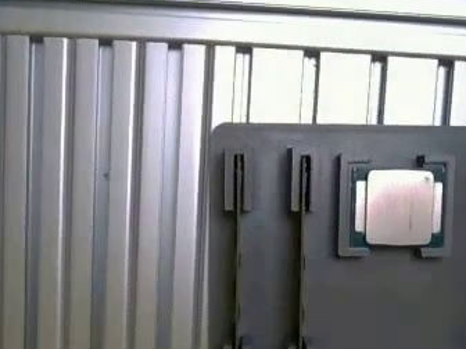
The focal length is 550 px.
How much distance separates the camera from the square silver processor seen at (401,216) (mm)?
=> 305
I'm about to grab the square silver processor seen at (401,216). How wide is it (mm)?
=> 38
